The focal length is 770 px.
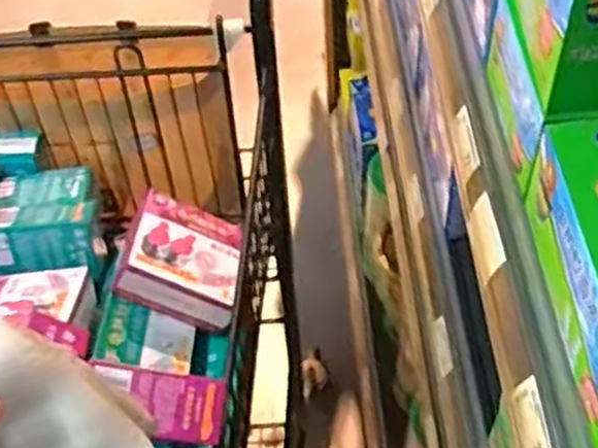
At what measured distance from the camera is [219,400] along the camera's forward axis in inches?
22.64

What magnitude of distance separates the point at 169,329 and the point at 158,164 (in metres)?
0.26

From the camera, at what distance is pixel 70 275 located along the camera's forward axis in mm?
711

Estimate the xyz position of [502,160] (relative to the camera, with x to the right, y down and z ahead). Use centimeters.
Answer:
(15.0, -4.7, 56.1)

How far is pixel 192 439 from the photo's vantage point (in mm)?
556

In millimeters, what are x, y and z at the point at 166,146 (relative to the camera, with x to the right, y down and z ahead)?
(-151, -88, 900)

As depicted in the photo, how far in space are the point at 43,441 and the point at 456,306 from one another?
54.5 centimetres

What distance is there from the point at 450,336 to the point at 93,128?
1.504 feet

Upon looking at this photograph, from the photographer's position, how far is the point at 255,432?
1315mm

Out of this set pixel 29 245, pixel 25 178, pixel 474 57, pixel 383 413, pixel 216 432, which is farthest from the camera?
pixel 383 413

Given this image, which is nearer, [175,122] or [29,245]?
[29,245]

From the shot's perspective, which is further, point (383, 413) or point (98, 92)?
point (383, 413)

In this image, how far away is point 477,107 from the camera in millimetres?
620

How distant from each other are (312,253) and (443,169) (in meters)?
1.34

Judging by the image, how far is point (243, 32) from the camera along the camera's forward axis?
0.78 meters

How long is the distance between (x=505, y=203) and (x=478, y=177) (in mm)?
50

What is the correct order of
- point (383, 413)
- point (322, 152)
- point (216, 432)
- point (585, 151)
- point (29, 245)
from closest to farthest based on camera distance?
point (585, 151) → point (216, 432) → point (29, 245) → point (383, 413) → point (322, 152)

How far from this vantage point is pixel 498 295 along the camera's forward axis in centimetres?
55.7

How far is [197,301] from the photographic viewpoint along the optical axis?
71.3 centimetres

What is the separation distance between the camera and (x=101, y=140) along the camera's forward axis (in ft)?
2.94

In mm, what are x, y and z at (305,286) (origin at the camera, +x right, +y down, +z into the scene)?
(21, 177, 2155)

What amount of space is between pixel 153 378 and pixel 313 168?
5.005 ft

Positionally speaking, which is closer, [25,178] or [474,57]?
[474,57]
